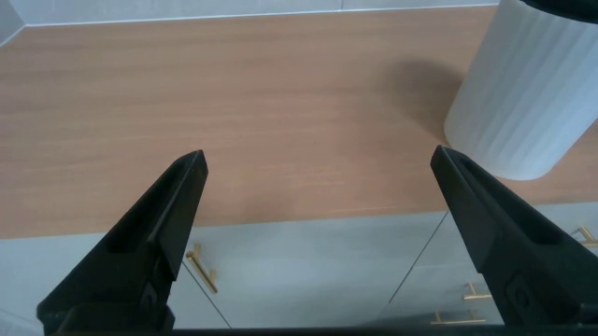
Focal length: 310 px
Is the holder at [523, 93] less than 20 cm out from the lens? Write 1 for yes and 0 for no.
0
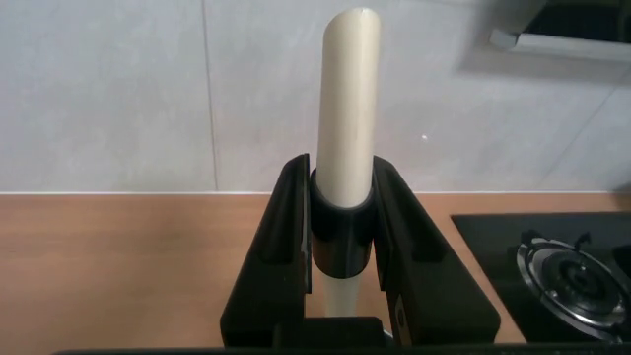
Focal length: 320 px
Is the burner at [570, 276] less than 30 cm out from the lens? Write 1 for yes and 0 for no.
0
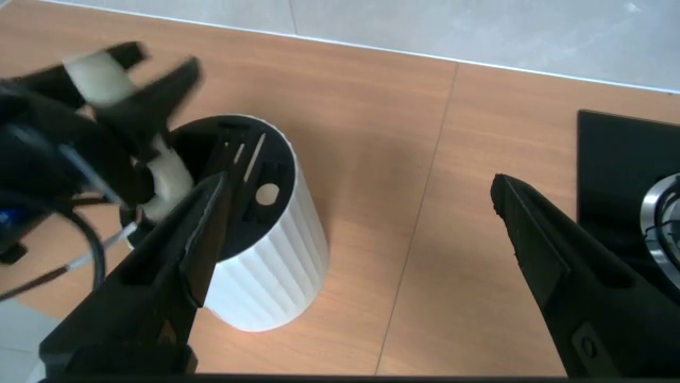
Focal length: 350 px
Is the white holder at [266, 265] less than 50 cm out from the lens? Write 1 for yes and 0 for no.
1
